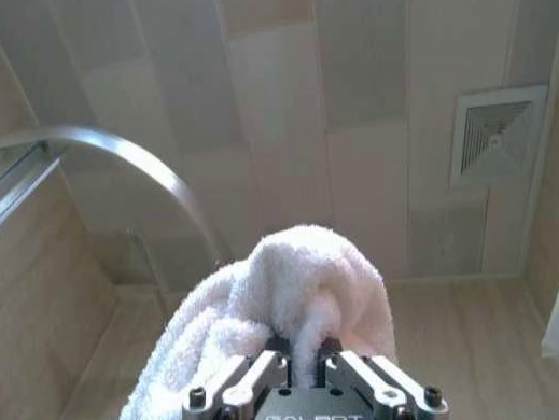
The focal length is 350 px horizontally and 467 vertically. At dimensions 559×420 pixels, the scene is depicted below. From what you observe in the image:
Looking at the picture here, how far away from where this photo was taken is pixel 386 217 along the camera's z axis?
1413 millimetres

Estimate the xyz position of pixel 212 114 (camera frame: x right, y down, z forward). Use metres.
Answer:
(-0.249, -0.267, 1.332)

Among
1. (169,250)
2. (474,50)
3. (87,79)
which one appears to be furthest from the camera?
(169,250)

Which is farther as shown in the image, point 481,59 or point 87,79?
point 87,79

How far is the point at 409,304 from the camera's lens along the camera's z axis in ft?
4.78

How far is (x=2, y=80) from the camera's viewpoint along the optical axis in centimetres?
136.7

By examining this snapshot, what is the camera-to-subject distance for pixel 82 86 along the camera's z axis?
136.1cm

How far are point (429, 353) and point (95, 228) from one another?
4.888ft

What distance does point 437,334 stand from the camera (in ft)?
4.39

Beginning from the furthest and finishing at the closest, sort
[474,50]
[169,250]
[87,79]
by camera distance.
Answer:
1. [169,250]
2. [87,79]
3. [474,50]

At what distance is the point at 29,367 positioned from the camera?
131.4 centimetres

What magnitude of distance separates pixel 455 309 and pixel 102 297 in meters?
1.60

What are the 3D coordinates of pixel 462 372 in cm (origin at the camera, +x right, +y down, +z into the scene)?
(65.9, 43.7, 122.5)

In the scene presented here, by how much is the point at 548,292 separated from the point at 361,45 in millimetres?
946

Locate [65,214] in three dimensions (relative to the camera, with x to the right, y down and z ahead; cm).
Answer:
(-93.6, 1.7, 153.9)

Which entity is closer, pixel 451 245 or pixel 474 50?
pixel 474 50

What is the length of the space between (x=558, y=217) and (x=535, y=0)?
528 mm

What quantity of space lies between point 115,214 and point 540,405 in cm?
172.8

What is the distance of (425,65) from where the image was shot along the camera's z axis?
3.821 ft

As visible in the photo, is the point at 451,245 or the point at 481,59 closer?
the point at 481,59

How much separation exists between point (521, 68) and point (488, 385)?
80.0cm

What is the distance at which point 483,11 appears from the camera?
1.08 metres

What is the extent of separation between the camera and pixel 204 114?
52.63 inches
